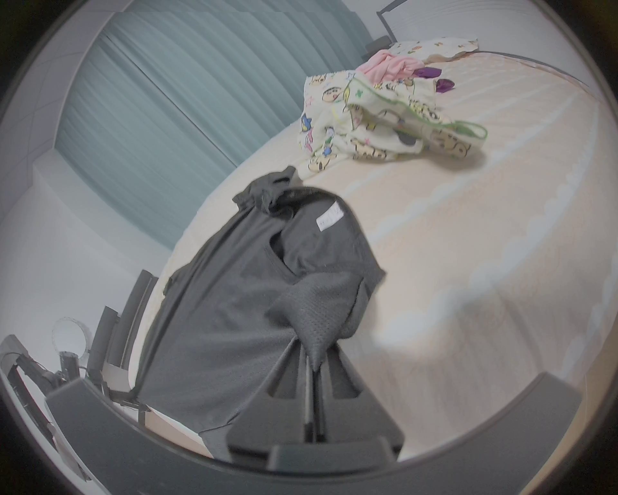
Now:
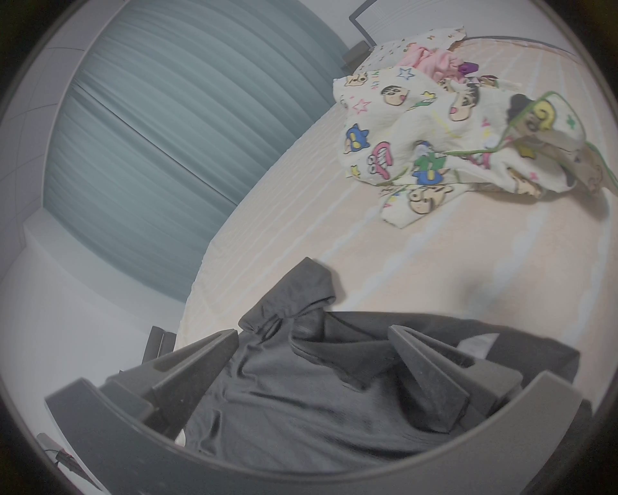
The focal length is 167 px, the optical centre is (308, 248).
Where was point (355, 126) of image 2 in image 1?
[304, 115]
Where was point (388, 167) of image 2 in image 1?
[310, 143]
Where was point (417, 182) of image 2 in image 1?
[323, 153]
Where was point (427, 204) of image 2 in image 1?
[317, 165]
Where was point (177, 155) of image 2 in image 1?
[189, 112]
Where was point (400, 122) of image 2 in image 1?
[321, 114]
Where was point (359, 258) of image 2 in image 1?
hidden
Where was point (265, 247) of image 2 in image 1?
hidden
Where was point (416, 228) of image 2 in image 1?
[309, 180]
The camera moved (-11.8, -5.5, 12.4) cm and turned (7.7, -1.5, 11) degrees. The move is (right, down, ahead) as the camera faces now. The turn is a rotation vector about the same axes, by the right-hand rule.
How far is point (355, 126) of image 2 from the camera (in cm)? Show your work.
Match in image 1: (304, 115)
Lens distortion: too large to triangulate
Depth ≈ 20.4 cm
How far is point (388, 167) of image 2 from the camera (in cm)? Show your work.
Match in image 1: (310, 143)
Lens distortion: too large to triangulate
Depth ≈ 17.8 cm
